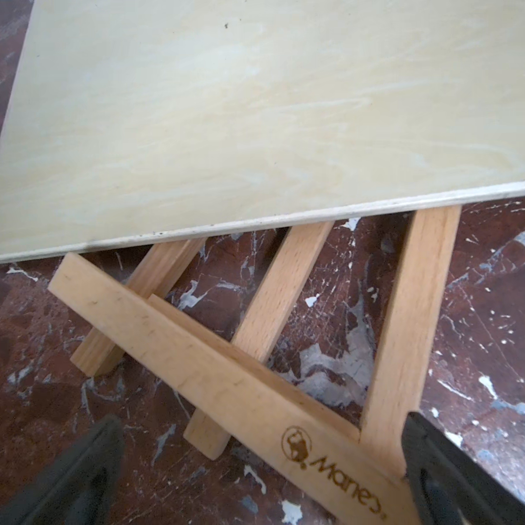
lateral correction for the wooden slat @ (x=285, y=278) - Right
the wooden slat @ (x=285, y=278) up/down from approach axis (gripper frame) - Up: 1 cm
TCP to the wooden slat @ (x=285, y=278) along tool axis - 7 cm
